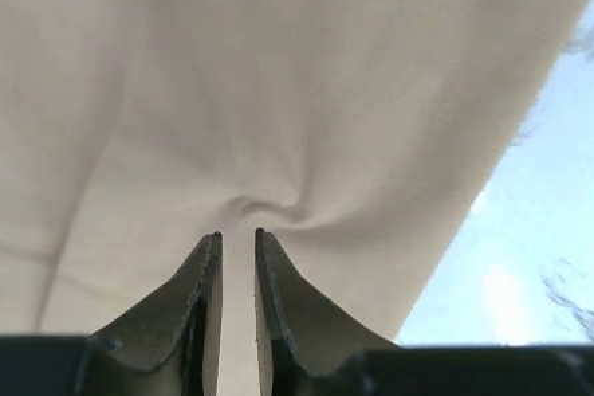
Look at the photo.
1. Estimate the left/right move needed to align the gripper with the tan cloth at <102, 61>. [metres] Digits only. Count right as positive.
-0.043
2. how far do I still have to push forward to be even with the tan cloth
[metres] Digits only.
0.055
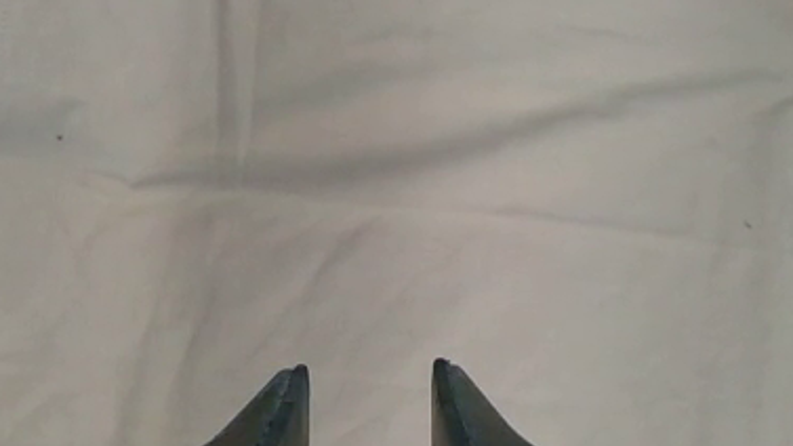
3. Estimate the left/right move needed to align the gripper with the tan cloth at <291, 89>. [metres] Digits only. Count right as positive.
-0.032
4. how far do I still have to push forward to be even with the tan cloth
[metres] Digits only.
0.189
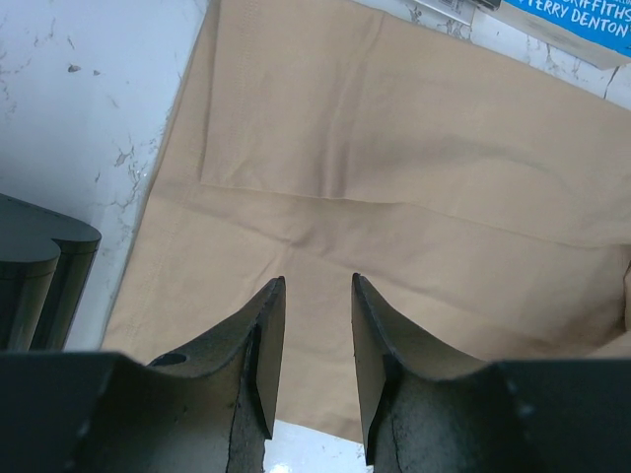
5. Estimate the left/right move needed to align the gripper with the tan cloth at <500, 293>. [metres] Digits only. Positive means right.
0.164
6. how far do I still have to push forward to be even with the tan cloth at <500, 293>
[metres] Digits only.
0.103
